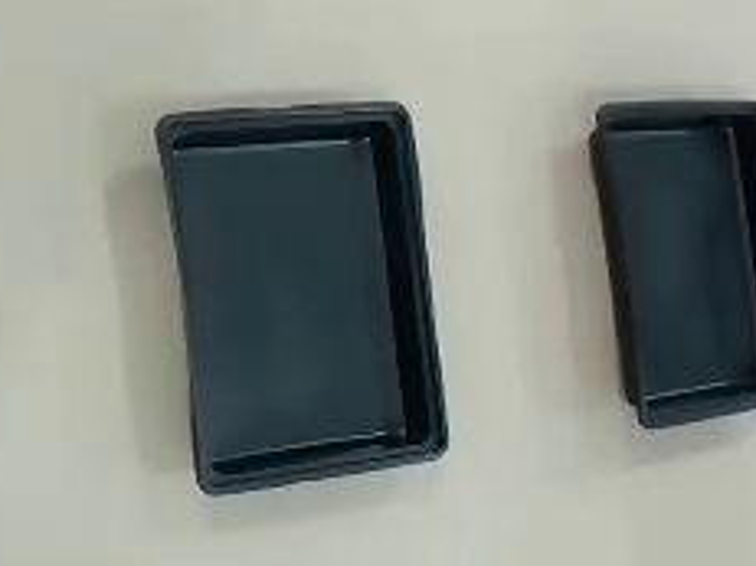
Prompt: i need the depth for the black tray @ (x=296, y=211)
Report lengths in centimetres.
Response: 61.3 centimetres.

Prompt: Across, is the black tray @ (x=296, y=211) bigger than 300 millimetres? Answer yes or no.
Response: No

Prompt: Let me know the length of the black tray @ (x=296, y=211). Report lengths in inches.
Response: around 7.5 inches

